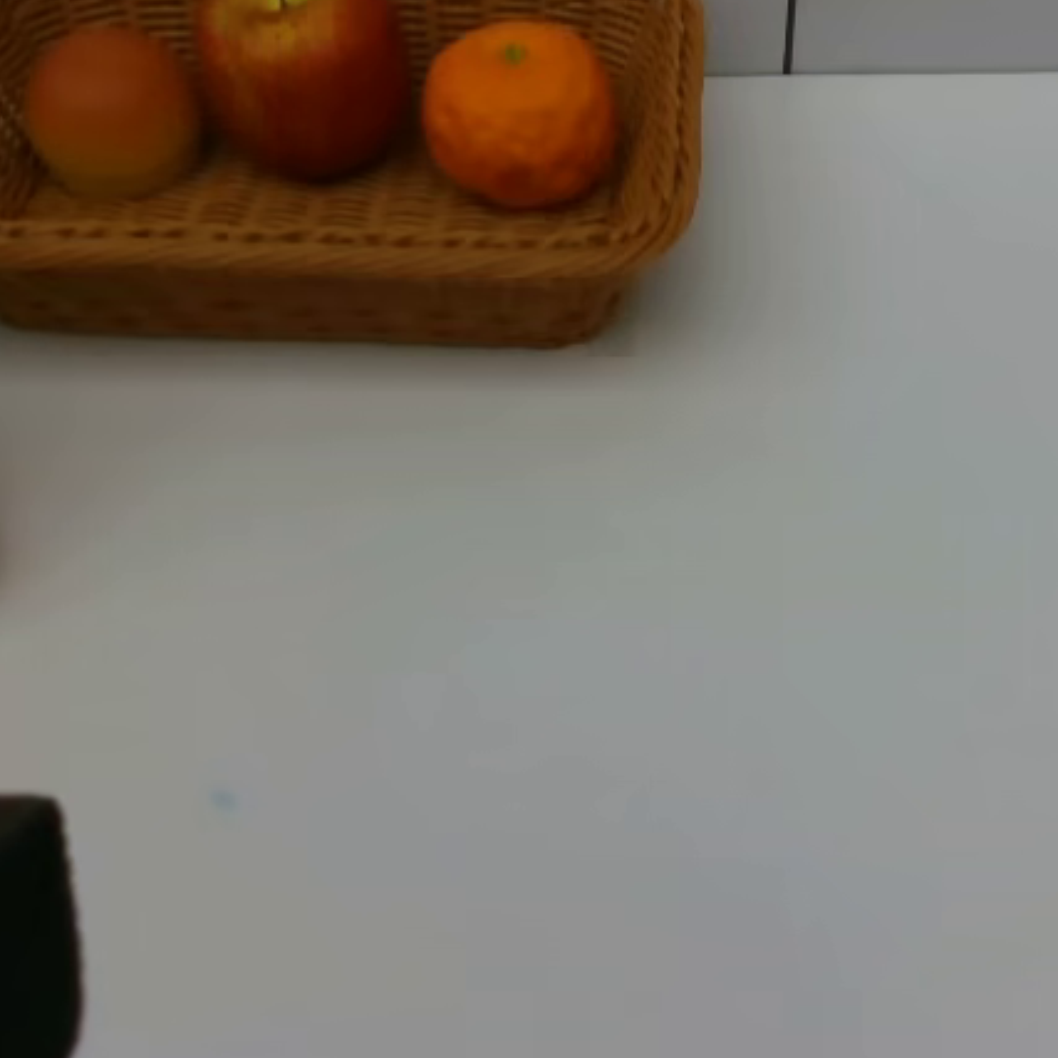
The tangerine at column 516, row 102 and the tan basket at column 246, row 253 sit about 12.6 centimeters from each other.
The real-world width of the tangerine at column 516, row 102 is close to 7.4 centimeters.
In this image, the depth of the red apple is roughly 56.8 centimeters.
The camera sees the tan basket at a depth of 50.0 centimeters.
